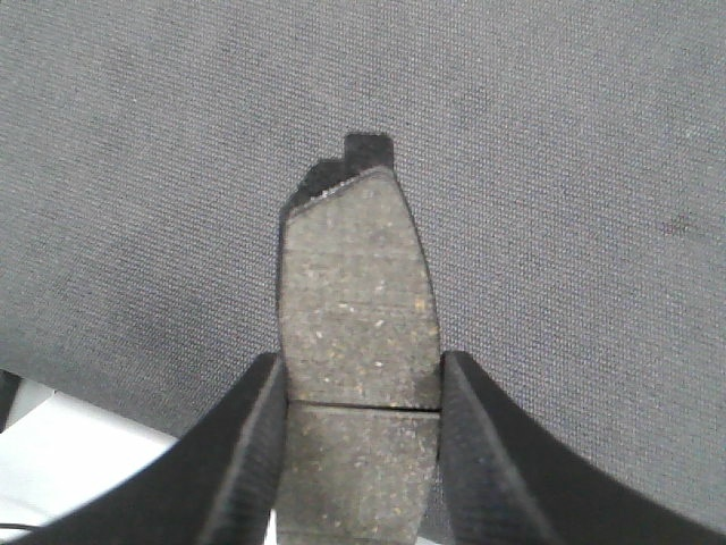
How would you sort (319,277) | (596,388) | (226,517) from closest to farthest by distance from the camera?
(226,517) < (319,277) < (596,388)

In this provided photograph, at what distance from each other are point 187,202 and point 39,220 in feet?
0.215

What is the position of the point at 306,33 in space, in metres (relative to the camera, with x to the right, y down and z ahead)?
(-0.027, -0.101, 0.260)

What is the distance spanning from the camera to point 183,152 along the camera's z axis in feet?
0.819

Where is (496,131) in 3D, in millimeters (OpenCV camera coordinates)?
(57, -54, 249)

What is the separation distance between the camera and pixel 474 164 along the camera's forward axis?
246mm

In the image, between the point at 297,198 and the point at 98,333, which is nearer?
the point at 297,198

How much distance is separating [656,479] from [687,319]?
2.61 inches

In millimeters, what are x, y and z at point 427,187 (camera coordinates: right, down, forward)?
(26, -29, 247)

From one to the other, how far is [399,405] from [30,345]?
0.191 m

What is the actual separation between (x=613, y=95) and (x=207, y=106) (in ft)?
0.587

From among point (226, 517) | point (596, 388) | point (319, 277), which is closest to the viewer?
point (226, 517)

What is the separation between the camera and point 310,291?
11.4cm

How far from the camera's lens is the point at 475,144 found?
9.77 inches

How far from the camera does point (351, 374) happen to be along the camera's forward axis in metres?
0.116

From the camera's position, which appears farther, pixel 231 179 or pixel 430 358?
pixel 231 179

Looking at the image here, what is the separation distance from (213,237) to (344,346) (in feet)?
0.463

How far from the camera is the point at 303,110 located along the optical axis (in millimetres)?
247

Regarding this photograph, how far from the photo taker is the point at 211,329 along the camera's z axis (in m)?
0.235

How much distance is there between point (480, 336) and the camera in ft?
0.794

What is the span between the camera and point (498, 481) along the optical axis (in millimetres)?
79

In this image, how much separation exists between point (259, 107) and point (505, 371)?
0.155 m

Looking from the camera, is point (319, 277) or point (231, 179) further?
point (231, 179)
